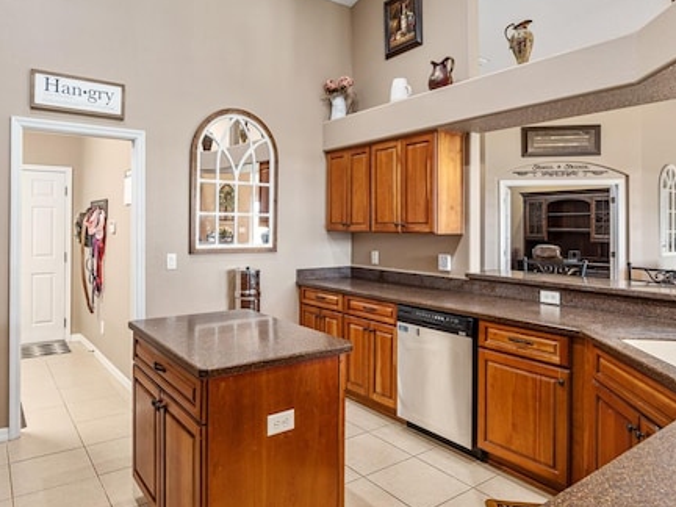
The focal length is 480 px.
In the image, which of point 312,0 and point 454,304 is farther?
point 312,0

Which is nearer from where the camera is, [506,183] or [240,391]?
[240,391]

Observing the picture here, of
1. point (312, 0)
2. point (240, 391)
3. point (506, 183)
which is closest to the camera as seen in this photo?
point (240, 391)

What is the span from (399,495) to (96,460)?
183 centimetres

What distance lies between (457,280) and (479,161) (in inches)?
37.3

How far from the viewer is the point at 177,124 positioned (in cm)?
374

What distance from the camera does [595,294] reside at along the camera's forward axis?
10.0 ft

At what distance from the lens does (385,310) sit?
361 centimetres

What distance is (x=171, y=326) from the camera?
2328 millimetres

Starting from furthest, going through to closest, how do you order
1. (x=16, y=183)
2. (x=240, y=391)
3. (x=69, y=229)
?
(x=69, y=229) > (x=16, y=183) > (x=240, y=391)

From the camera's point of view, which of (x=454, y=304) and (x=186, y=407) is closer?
(x=186, y=407)

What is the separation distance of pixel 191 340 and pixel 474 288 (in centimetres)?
232

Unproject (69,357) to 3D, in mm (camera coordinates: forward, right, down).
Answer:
(4995, -2912, 1123)

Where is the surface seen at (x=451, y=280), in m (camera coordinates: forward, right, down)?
(3.86, 0.87, 0.20)

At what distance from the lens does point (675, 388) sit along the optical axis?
5.92 ft

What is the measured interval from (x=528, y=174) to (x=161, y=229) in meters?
5.24

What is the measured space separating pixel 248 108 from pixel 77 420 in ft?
9.39

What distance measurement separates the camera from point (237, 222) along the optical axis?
4174mm

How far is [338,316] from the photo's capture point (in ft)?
13.2

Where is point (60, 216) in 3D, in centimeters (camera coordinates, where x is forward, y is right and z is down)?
(545, -336, -44)

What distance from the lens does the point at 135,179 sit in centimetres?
357

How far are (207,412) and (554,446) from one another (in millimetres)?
1944

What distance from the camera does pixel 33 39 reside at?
3.04m
